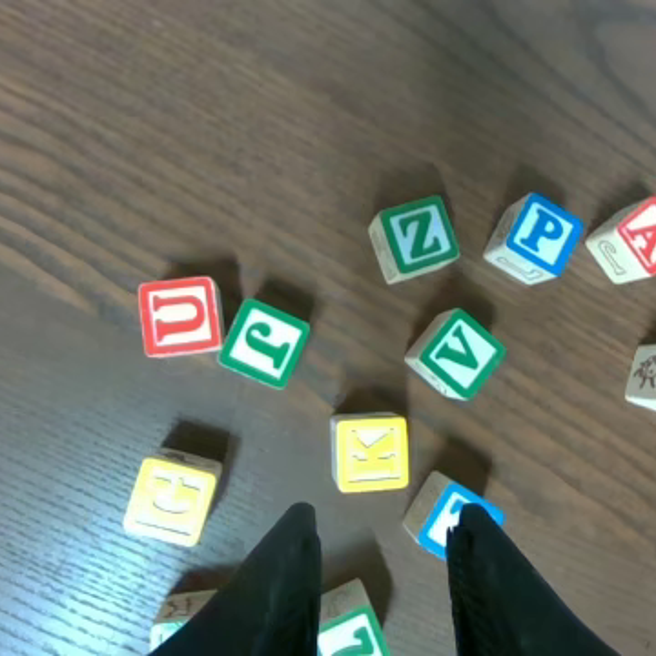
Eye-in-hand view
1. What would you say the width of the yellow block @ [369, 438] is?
Something like 3.1 centimeters.
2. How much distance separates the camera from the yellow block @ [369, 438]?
Its depth is about 25.2 centimeters.
